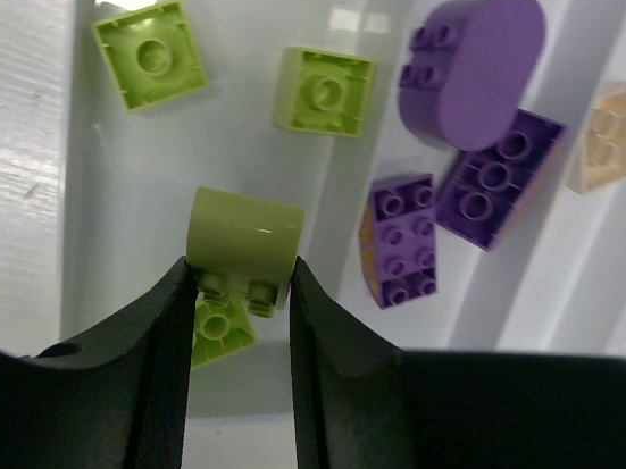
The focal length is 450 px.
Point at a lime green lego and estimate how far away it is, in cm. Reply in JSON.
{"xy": [145, 44], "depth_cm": 15.6}
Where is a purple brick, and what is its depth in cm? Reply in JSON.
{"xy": [482, 193], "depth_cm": 20.5}
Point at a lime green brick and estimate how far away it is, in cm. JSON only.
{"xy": [224, 332], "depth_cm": 20.1}
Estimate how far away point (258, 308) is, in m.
0.145
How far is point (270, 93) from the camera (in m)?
0.191
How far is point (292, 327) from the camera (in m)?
0.133
